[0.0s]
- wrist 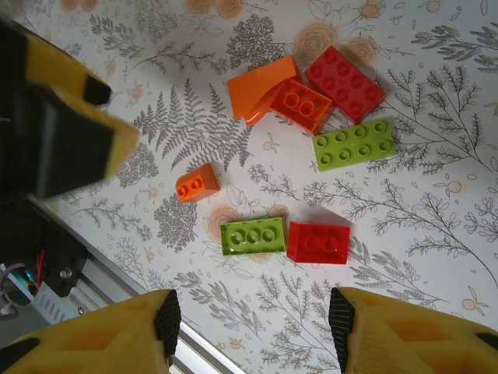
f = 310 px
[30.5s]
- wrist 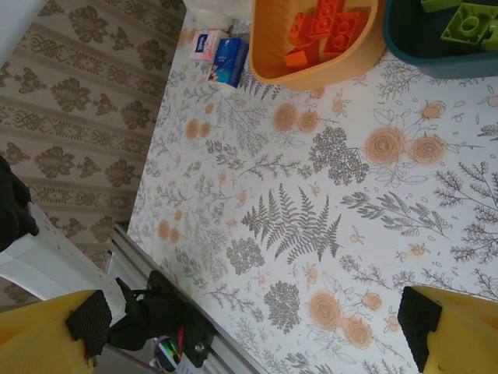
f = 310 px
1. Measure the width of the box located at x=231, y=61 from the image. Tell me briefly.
Width-wise, the box located at x=231, y=61 comes in at 51 mm.
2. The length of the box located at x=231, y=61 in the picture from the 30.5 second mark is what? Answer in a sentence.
Lengthwise, the box located at x=231, y=61 in the picture from the 30.5 second mark comes in at around 73 mm.
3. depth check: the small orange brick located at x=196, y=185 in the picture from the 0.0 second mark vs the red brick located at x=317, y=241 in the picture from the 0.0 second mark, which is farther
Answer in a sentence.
Of the small orange brick located at x=196, y=185 in the picture from the 0.0 second mark and the red brick located at x=317, y=241 in the picture from the 0.0 second mark, the one farther from the camera is the small orange brick.
